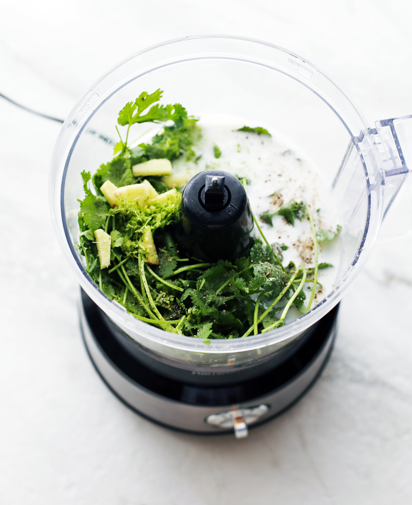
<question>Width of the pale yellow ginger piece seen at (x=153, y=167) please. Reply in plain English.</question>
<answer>11 millimetres wide.</answer>
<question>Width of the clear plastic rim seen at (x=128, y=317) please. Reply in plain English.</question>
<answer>196 millimetres wide.</answer>
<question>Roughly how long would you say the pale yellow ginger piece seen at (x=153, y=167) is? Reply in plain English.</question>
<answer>My estimate is 27 millimetres.</answer>
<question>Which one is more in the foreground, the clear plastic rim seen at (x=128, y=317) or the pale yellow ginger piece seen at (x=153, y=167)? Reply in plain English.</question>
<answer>The closer one is the clear plastic rim.</answer>
